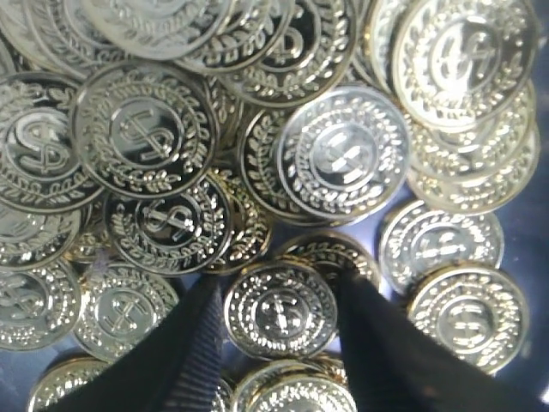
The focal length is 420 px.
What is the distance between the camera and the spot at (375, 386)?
8.5 cm.
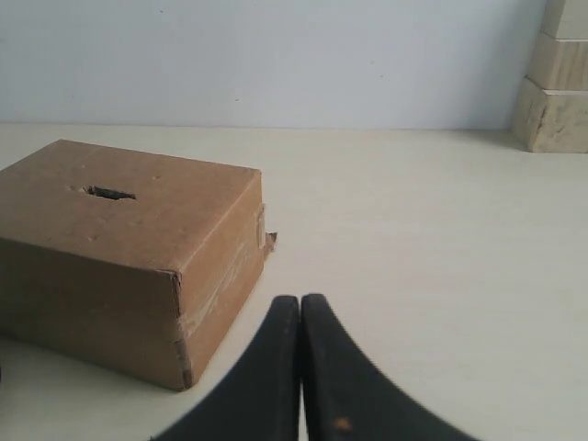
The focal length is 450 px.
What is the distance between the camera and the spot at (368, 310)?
36.7 cm.
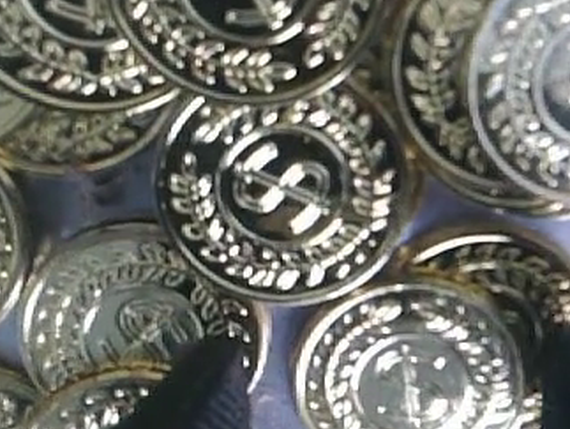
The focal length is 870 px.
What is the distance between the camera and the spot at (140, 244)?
11.8 cm.
